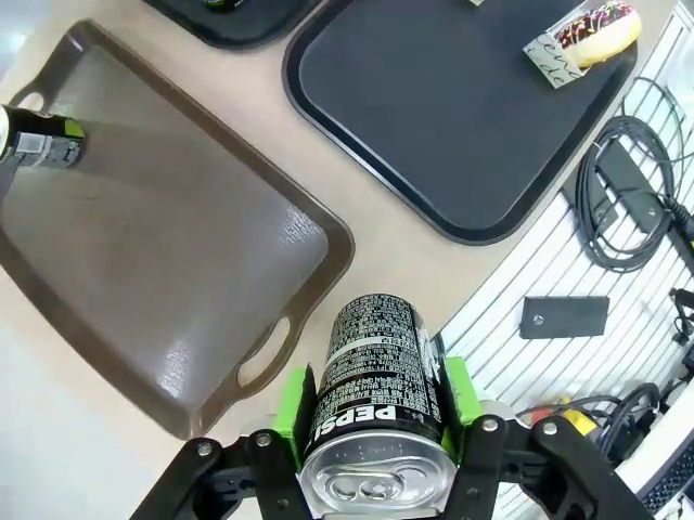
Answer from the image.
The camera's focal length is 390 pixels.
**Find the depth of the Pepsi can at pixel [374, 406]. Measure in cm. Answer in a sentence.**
The range from the camera to the Pepsi can at pixel [374, 406] is 10.5 centimeters.

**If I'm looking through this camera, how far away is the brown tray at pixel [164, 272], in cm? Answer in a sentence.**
Along the camera's viewing axis, the brown tray at pixel [164, 272] is 34.9 centimeters out.

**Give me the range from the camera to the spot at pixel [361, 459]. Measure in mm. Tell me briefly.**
The depth of the spot at pixel [361, 459] is 98 millimeters.

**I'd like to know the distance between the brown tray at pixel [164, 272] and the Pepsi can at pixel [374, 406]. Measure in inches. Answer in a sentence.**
Measured point to point, the brown tray at pixel [164, 272] and the Pepsi can at pixel [374, 406] are 12.1 inches apart.

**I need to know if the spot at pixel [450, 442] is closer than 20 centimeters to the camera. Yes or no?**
yes

